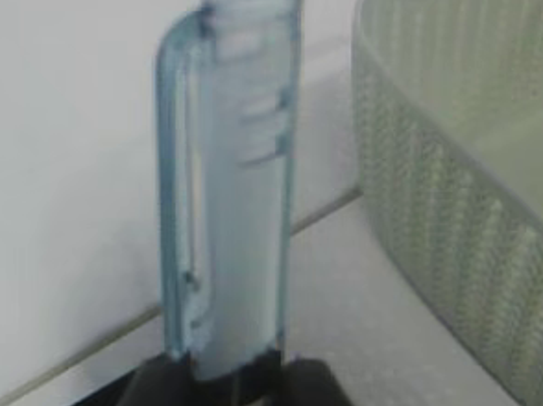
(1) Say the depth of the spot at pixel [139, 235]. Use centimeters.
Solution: 33.1 cm
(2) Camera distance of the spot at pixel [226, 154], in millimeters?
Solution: 97 mm
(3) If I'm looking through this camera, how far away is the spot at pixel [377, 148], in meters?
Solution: 0.284 m
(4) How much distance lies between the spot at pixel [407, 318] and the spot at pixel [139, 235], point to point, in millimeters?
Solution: 100 mm
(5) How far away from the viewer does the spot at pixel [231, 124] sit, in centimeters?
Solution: 9.6 cm
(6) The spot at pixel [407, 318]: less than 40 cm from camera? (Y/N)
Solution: Y
